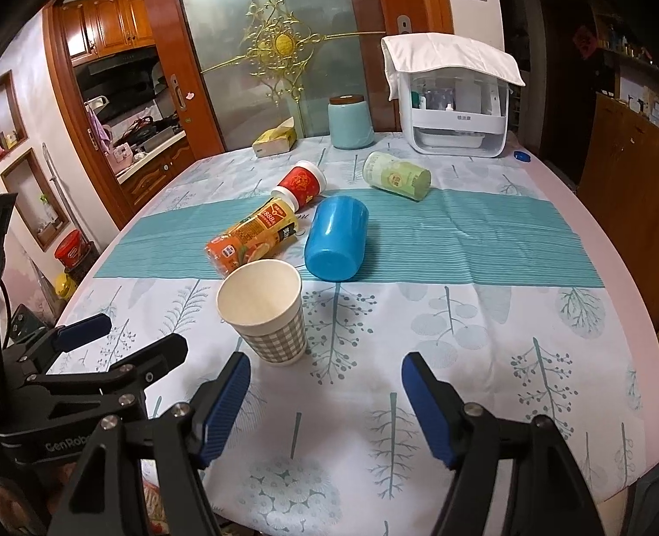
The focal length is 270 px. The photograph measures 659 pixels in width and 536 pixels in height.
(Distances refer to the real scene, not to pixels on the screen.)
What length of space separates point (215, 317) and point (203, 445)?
26.4cm

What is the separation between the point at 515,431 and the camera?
6.0cm

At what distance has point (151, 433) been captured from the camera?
6.0 centimetres

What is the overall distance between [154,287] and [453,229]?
473 millimetres

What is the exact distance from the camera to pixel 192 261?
39.5 centimetres

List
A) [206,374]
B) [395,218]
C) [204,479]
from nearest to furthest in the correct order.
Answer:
[204,479], [206,374], [395,218]

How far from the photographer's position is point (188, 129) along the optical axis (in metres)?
0.80

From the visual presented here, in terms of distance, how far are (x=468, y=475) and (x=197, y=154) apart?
1.10 m

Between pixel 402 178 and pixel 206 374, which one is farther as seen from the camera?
pixel 402 178

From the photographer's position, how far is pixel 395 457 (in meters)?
0.17

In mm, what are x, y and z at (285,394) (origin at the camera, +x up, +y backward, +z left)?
(-116, -223, 41)

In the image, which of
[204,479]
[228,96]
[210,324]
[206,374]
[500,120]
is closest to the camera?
[204,479]

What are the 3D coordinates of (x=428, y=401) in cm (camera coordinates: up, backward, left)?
(-4.8, -8.3, -3.6)

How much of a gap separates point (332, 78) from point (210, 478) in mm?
921

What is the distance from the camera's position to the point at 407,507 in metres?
0.13

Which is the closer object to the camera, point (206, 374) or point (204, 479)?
point (204, 479)

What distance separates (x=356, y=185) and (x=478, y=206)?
8.89 inches

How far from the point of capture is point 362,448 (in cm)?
17.9

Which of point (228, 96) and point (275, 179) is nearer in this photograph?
point (275, 179)

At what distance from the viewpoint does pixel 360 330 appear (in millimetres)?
263

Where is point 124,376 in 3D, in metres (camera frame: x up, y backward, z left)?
(-0.046, -0.083, 0.090)

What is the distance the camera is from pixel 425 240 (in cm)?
34.6

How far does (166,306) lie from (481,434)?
392 millimetres
